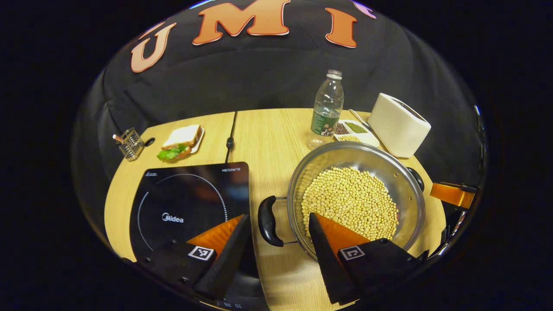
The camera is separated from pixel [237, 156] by 32.9 cm.
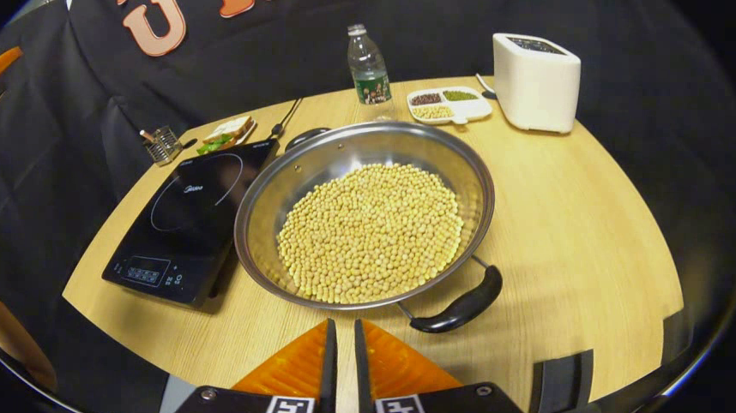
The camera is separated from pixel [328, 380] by 8.4 cm.
